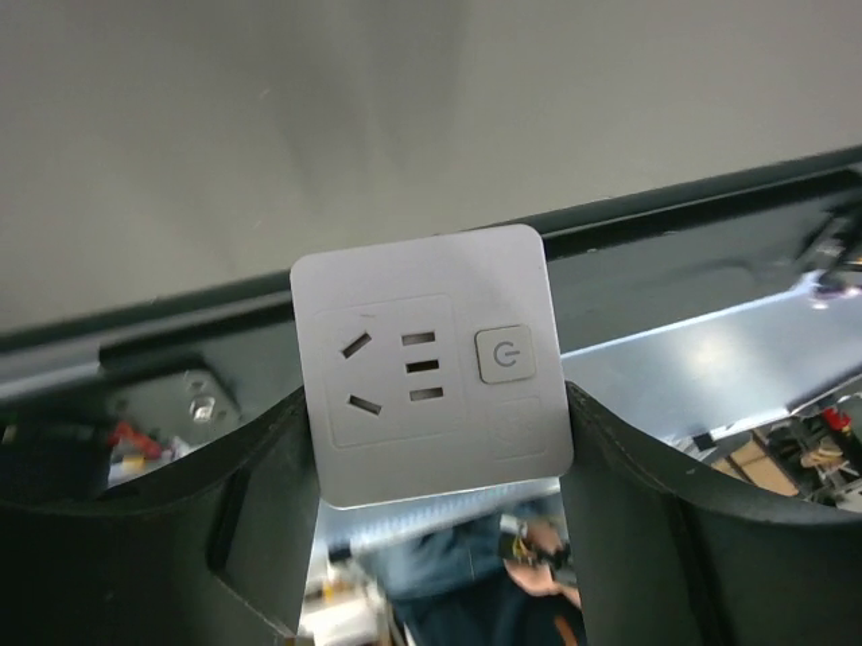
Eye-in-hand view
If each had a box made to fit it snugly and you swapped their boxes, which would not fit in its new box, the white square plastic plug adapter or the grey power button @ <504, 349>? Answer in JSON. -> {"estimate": "the white square plastic plug adapter"}
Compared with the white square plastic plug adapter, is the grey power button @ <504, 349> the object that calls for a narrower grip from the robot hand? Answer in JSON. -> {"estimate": "yes"}
